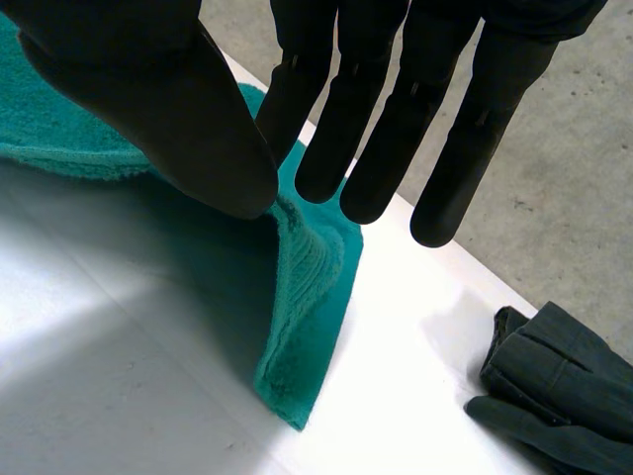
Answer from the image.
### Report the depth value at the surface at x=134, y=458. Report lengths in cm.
roughly 12.2 centimeters

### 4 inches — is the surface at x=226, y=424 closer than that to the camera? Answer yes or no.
no

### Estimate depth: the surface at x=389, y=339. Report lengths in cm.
roughly 26.8 centimeters

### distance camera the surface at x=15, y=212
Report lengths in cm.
roughly 16.6 centimeters

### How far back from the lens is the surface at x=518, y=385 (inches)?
roughly 10.0 inches

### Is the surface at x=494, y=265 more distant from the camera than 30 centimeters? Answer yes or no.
yes

